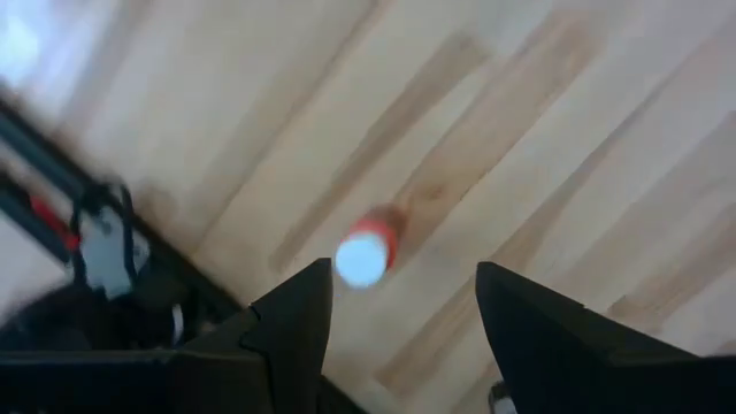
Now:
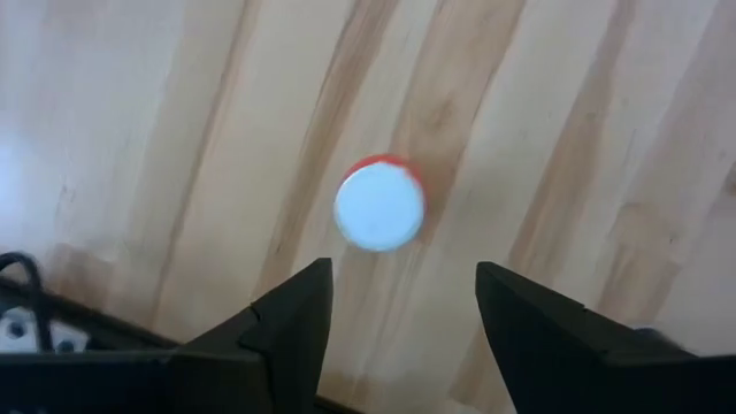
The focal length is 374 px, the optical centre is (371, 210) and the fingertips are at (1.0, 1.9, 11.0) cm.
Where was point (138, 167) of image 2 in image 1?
[216, 151]
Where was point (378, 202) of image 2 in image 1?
[360, 259]
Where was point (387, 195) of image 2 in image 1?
[364, 256]
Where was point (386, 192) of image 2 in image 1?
[364, 255]
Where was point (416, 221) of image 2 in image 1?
[382, 273]
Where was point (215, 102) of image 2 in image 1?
[281, 129]
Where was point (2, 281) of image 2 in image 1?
[102, 190]
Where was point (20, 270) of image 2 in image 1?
[114, 187]
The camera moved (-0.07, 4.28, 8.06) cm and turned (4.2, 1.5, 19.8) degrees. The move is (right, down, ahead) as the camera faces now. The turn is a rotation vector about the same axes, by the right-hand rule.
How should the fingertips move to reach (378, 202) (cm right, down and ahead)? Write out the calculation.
In image 1: (360, 259)
Lens distortion: small
Corrected for the turn = (360, 259) rotated by (-4.2, -1.5, -19.8) degrees = (372, 289)
Shift in y = 289 - 202 = 87 px
Pixels from centre = 289 - 210 = 79 px
Depth = (focal length * move down - pixels from centre * move ahead) / shift = (374 * 4.28 - 79 * 8.06) / 87 = (1600.72 - 636.74) / 87 = 963.98 / 87 = 11.1 cm
Right of the camera = (x - centre x) * depth / focal length = (378 - 371) * 11.1 / 374 = 0.2 cm
Down from the camera = (y - centre y) * depth / focal length = (202 - 210) * 11.1 / 374 = -0.2 cm
Offset = (right, down, depth) - fingertips = (0.2, -0.2, 11.1) - (1.0, 1.9, 11.0) = (-0.8, -2.1, 0.1) cm
Between the fingers? no
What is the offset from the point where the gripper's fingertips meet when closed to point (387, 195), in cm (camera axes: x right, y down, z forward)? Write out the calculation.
In image 1: (364, 256)
Lens distortion: small
Corrected for the turn = (364, 256) rotated by (-4.2, -1.5, -19.8) degrees = (375, 285)
Shift in y = 285 - 195 = 90 px
Pixels from centre = 285 - 210 = 75 px
Depth = (focal length * move down - pixels from centre * move ahead) / shift = (374 * 4.28 - 75 * 8.06) / 90 = (1600.72 - 604.5) / 90 = 996.22 / 90 = 11.1 cm
Right of the camera = (x - centre x) * depth / focal length = (387 - 371) * 11.1 / 374 = 0.5 cm
Down from the camera = (y - centre y) * depth / focal length = (195 - 210) * 11.1 / 374 = -0.4 cm
Offset = (right, down, depth) - fingertips = (0.5, -0.4, 11.1) - (1.0, 1.9, 11.0) = (-0.5, -2.3, 0.1) cm
Between the fingers? no
